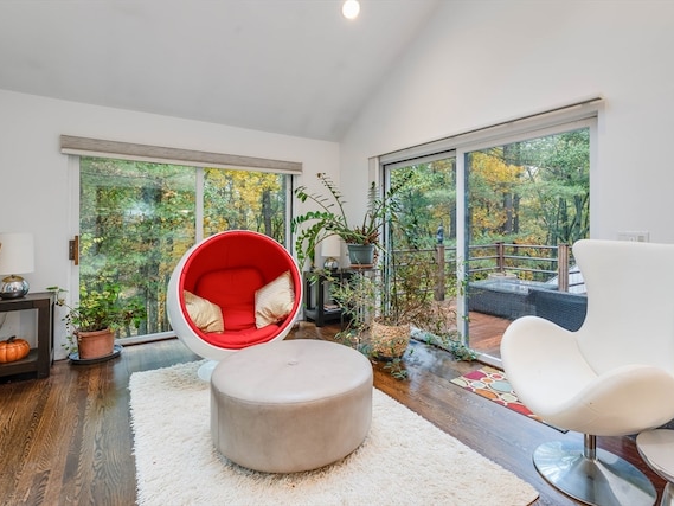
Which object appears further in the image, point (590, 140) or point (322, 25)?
point (322, 25)

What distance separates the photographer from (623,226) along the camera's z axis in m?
2.15

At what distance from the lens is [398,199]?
155 inches

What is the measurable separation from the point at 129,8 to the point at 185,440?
2944 mm

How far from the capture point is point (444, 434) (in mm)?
1955

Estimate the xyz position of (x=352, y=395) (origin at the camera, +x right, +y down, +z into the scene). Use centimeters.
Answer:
(7, 66, 169)

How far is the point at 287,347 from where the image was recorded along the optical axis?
85.7 inches

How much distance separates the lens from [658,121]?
1.99 m

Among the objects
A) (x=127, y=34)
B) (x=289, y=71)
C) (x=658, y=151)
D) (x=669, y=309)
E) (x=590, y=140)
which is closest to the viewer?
(x=669, y=309)

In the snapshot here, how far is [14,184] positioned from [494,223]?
3.96 meters

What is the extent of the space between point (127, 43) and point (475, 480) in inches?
147

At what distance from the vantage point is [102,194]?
344 centimetres

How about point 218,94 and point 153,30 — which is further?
point 218,94

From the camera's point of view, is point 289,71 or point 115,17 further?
point 289,71

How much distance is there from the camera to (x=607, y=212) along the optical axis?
2223mm

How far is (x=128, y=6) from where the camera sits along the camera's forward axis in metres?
2.66

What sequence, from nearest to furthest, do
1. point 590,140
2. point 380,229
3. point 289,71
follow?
point 590,140, point 289,71, point 380,229

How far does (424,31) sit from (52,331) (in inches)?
169

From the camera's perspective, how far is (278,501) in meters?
1.47

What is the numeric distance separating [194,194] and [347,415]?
3012 mm

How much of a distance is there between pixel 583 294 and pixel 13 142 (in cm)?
451

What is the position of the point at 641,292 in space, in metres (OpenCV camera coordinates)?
(1.44, 0.18, 1.69)

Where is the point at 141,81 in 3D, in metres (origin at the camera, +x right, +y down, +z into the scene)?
(-1.70, -1.50, 3.21)
